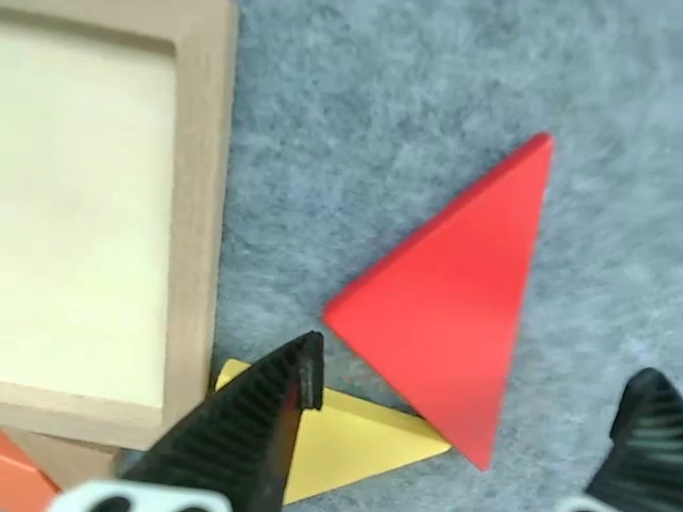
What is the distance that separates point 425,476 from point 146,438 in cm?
8.5

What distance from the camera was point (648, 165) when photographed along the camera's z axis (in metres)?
0.113

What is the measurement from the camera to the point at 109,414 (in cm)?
13.8

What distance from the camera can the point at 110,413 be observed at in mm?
138

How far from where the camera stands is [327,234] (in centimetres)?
12.2

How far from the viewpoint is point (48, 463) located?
0.142 meters

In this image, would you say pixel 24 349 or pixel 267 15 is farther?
pixel 24 349

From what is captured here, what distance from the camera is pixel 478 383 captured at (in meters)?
0.128

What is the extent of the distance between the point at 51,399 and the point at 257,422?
0.275 feet

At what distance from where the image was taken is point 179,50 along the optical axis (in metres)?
0.096

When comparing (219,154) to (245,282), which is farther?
(245,282)

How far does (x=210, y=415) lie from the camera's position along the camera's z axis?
3.53 inches

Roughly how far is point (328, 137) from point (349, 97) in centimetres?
1.0

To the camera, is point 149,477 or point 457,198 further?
point 457,198

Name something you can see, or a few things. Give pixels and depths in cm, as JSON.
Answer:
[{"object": "tray", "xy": [201, 213], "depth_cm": 11.1}, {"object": "red triangle", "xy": [454, 305], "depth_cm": 11.9}]

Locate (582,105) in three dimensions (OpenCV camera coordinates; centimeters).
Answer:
(5.1, -3.4, 10.8)

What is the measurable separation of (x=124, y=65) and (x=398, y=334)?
8.8 centimetres

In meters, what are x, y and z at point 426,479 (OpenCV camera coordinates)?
(0.023, 0.071, 0.154)
